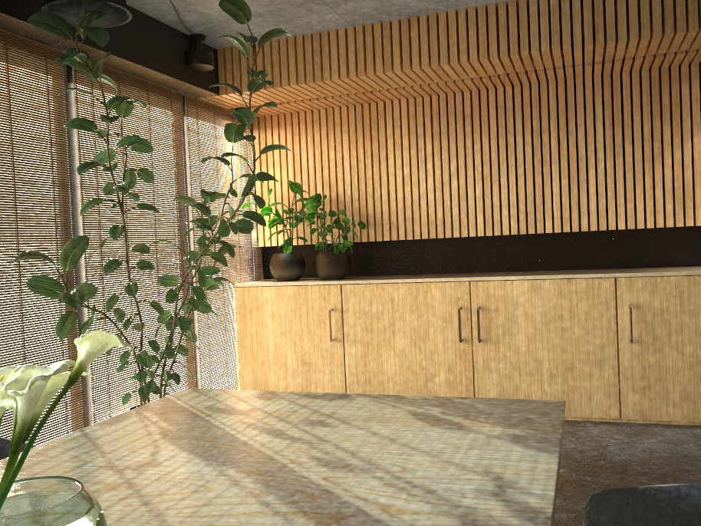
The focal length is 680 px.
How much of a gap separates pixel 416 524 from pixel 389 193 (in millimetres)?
5520

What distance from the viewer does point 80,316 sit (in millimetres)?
4869

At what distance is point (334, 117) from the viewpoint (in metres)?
7.16

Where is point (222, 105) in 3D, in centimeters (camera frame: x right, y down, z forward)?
(-128, -157, 675)

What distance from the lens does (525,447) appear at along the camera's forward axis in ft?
7.29

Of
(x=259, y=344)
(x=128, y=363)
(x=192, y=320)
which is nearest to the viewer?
(x=128, y=363)

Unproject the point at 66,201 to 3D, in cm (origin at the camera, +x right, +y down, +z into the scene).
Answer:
(-199, -43, 473)

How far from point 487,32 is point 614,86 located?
1.49 meters

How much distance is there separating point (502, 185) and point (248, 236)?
271 cm

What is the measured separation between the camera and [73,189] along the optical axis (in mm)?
4807

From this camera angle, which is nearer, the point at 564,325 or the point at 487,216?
the point at 564,325

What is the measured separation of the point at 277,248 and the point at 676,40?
437 centimetres

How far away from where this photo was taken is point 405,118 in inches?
272

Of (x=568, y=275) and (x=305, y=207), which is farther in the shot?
(x=305, y=207)

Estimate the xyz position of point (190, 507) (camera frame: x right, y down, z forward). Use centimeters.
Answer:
(-43, 66, 181)

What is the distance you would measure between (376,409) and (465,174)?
4.37 m

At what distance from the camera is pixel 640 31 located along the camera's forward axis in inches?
205

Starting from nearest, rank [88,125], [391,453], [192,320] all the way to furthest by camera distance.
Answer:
1. [391,453]
2. [88,125]
3. [192,320]

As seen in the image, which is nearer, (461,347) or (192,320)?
(192,320)

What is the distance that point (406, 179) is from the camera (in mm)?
6937

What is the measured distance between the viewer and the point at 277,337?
22.3 feet

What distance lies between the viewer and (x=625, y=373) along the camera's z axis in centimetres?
577

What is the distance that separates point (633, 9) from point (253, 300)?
4222mm
